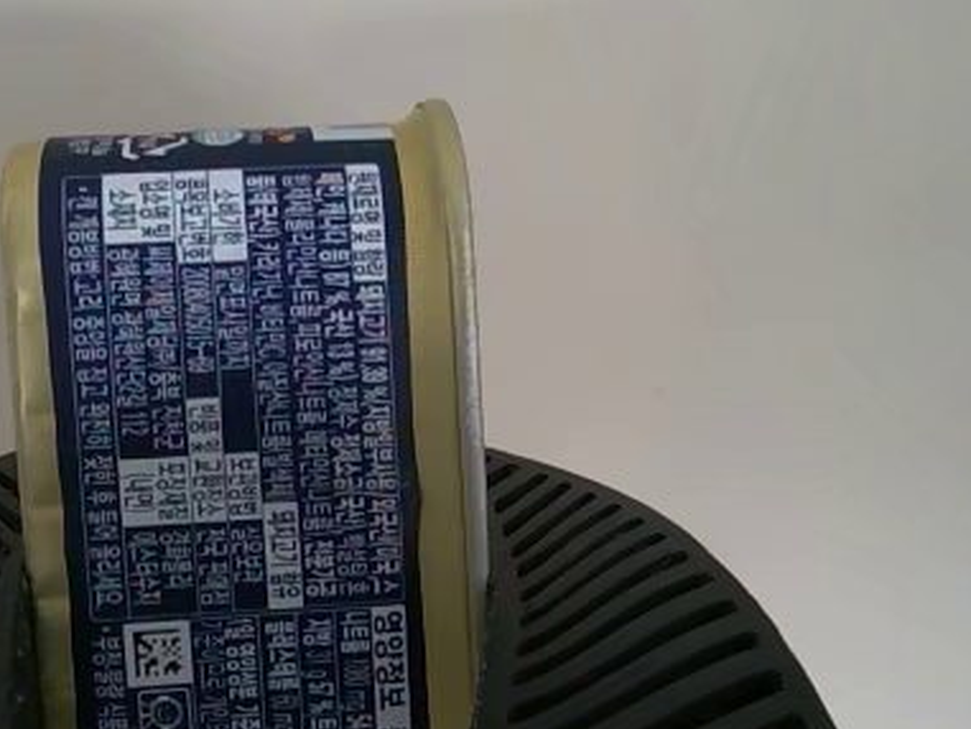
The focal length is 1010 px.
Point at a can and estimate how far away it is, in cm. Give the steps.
Location: (245, 347)
Edge pixels: (25, 526), (482, 492)
Size in the image = √((482 − 25)² + (526 − 492)²) = 458 px
Real size ≈ 4.4 cm
Distance from the camera = focal length × real size / size in the image = 1010 × 4.4 / 458 = 9.7 cm
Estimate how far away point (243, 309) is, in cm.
9.5
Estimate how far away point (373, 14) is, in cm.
20.7
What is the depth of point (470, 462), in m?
0.10
